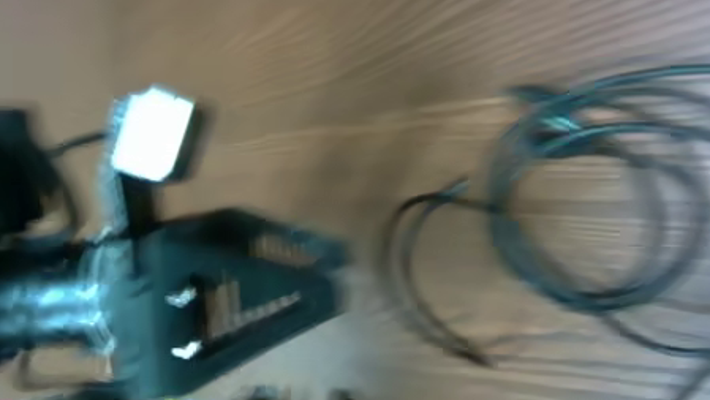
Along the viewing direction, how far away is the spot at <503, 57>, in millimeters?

366 mm.

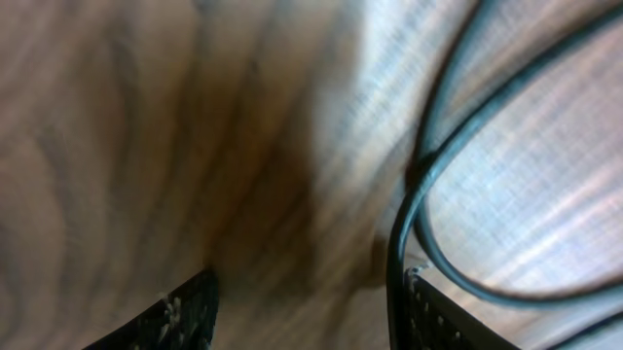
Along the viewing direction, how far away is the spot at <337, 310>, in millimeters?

106 mm.

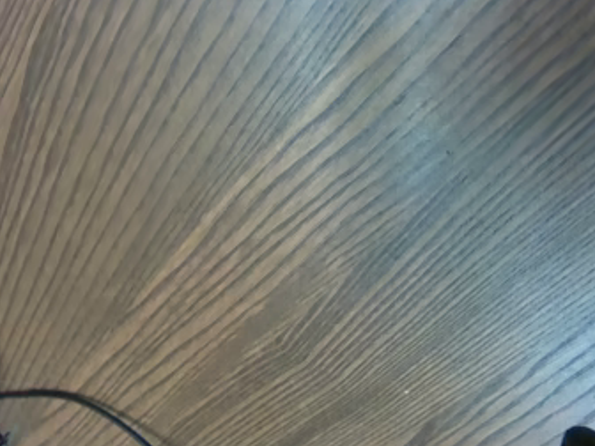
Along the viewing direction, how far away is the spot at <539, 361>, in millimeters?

279 mm.

